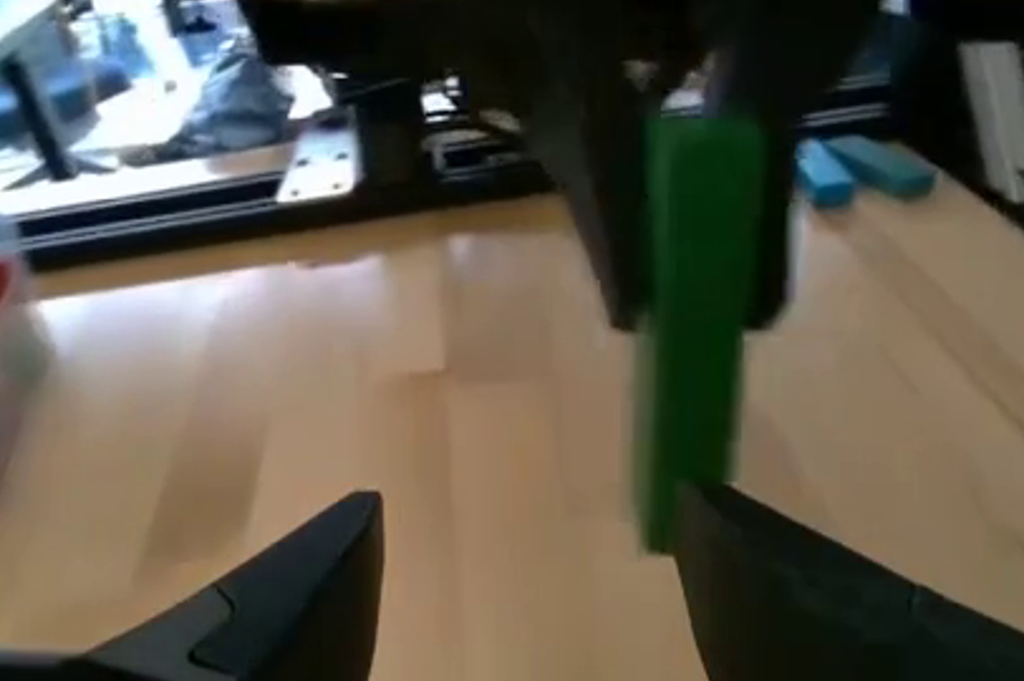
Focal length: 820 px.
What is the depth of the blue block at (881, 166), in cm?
52.2
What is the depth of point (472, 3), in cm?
14.6
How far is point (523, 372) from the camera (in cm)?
41.9
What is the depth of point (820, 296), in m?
0.43
